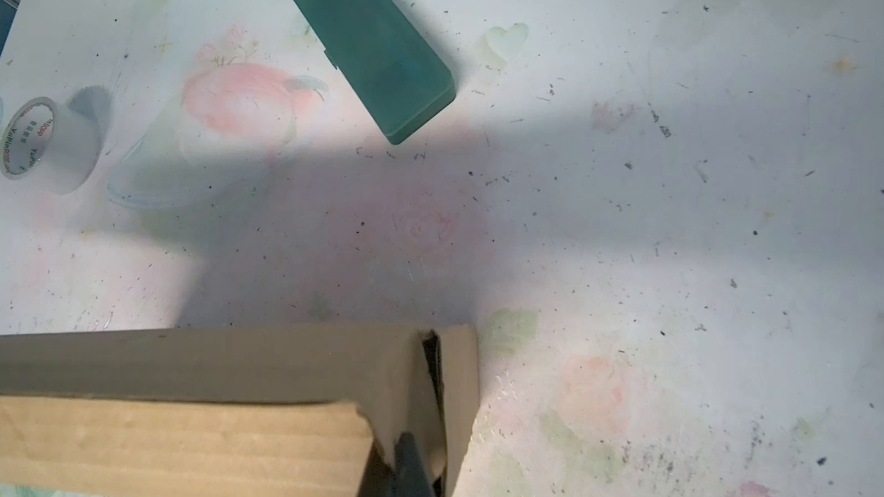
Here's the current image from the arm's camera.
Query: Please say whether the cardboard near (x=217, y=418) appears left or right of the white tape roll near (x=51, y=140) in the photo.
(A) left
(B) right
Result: B
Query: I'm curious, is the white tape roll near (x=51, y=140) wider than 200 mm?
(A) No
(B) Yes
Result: A
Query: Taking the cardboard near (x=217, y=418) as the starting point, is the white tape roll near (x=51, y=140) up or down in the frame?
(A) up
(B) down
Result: A
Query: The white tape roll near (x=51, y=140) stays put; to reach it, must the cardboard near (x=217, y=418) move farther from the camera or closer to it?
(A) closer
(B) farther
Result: B
